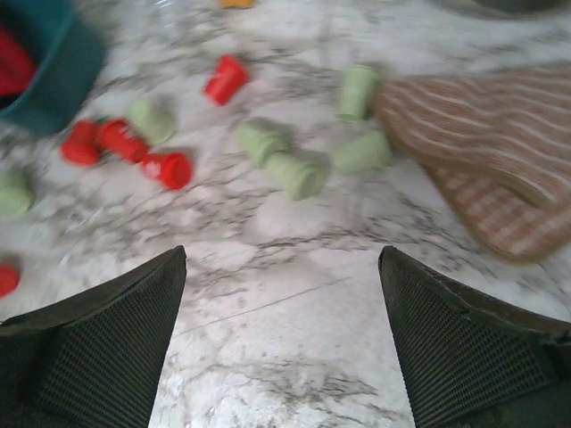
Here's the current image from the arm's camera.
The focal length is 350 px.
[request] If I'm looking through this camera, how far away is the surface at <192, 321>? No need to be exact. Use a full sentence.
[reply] The estimated depth of the surface at <192, 321> from the camera is 31 cm.
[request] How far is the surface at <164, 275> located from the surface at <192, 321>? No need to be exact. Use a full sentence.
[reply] The 3D distance between the surface at <164, 275> and the surface at <192, 321> comes to 20 cm.
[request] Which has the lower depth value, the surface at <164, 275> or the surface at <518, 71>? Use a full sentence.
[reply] Measured from the camera, the closer of the surface at <164, 275> and the surface at <518, 71> is the surface at <164, 275>.
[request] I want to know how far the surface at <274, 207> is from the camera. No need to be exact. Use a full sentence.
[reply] The surface at <274, 207> sits 32 cm from the camera.
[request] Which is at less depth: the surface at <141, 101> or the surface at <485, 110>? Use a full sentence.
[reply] In the depth comparison of the surface at <141, 101> and the surface at <485, 110>, the closer one is the surface at <485, 110>.
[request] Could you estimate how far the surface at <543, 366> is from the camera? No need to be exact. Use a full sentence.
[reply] The distance from the camera to the surface at <543, 366> is 5 cm.
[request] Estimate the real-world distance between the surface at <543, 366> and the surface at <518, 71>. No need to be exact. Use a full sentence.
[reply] The surface at <518, 71> lies at a distance from the surface at <543, 366> of about 29 cm.
